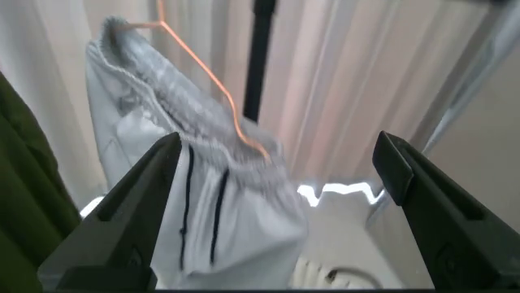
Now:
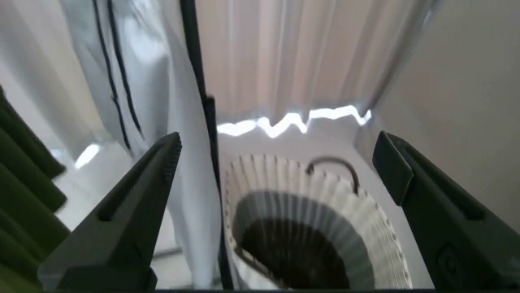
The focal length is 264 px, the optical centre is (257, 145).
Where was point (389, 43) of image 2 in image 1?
[408, 131]
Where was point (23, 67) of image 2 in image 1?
[52, 119]
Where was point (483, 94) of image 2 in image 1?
[511, 207]
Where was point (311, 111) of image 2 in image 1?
[325, 186]
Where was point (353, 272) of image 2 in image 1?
out of view
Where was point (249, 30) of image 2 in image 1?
[275, 107]
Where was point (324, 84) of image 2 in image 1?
[340, 161]
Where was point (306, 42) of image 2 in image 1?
[328, 122]
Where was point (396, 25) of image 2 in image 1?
[417, 116]
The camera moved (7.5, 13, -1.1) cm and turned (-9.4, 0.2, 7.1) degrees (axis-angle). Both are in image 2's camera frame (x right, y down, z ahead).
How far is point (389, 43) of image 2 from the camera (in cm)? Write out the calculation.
Same point in image 1: (408, 131)
Lens distortion: small
Corrected for the turn = (408, 131) rotated by (9.4, -0.2, -7.1) degrees = (405, 68)
Shift in y = 68 - 43 = 25 px
Pixels from centre = 68 - 145 = -77 px
Depth = (focal length * move down - pixels from centre * move ahead) / shift = (264 * 13 - (-77) * (-1.1)) / 25 = (3432 - 84.7) / 25 = 3347.3 / 25 = 133.9 cm
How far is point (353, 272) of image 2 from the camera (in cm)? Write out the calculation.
Same point in image 1: out of view, so can't triangulate
Depth ≈ 79.5 cm
